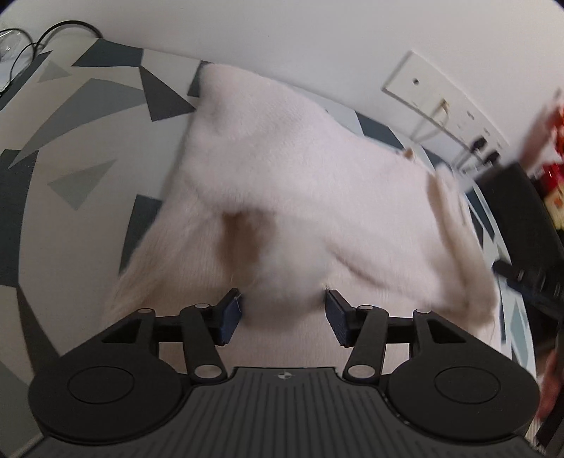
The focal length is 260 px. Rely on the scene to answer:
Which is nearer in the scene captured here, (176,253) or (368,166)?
(176,253)

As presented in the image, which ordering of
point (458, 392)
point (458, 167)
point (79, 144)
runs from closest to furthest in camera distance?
point (458, 392)
point (79, 144)
point (458, 167)

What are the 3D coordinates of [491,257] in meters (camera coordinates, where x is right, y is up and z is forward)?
(0.405, -0.050, 0.387)

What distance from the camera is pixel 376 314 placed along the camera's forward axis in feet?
0.311

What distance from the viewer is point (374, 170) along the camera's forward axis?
26.5cm

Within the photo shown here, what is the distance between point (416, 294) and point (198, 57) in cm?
41.7

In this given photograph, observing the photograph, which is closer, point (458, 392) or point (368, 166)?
point (458, 392)

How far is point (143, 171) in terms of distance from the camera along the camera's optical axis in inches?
7.38

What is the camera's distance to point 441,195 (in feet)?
0.979

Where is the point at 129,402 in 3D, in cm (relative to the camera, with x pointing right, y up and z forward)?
(-3.5, -3.9, 4.3)

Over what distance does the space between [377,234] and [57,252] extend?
248mm

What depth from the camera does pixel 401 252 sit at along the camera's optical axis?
0.220 metres

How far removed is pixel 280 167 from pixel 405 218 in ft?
0.499

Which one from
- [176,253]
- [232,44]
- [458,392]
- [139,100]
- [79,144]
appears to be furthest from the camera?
[232,44]

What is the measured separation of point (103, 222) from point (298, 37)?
13.82 inches

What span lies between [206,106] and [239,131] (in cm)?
4.9

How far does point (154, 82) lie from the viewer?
248mm

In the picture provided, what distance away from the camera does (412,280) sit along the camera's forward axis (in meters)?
0.211

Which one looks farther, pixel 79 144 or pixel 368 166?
pixel 368 166

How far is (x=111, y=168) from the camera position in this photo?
176 mm

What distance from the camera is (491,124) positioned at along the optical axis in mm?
421

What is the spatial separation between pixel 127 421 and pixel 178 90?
1.026 ft

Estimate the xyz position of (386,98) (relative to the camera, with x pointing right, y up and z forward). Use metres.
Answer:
(0.187, 0.239, 0.399)
